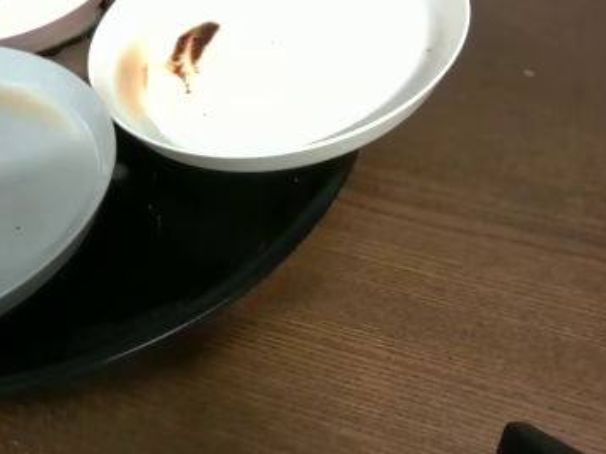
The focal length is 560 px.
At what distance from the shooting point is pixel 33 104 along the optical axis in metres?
0.263

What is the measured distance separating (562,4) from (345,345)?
294 millimetres

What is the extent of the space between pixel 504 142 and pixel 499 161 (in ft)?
0.049

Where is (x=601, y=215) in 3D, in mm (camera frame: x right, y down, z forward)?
(136, -5, 276)

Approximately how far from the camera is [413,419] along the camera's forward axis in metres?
0.205

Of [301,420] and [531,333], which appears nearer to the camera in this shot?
[301,420]

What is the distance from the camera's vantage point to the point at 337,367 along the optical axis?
0.213 meters

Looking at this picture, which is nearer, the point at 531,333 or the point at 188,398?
the point at 188,398

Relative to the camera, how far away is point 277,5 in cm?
31.7

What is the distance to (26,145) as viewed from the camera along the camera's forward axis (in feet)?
0.812

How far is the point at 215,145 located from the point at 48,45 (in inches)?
5.27

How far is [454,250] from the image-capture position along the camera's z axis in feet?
0.833

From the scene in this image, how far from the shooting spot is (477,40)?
0.353 m

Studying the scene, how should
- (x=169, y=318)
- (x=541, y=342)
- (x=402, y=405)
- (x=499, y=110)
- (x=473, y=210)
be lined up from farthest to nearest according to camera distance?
(x=499, y=110), (x=473, y=210), (x=541, y=342), (x=402, y=405), (x=169, y=318)

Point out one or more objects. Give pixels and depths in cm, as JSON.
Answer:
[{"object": "tray", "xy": [195, 265], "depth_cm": 22.6}]

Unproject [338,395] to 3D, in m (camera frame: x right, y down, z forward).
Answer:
(0.013, 0.062, 0.207)

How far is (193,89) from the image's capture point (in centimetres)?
28.0

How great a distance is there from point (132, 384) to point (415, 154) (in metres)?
0.176
